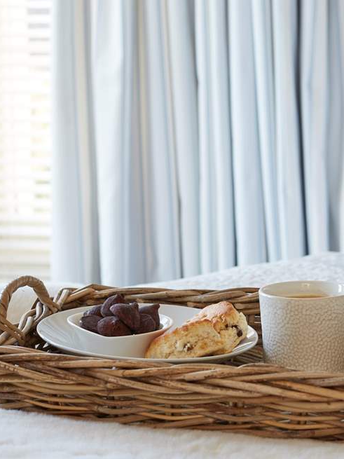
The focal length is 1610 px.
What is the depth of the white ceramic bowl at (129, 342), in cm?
154.9
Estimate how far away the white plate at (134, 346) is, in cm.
158.1
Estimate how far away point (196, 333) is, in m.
1.528
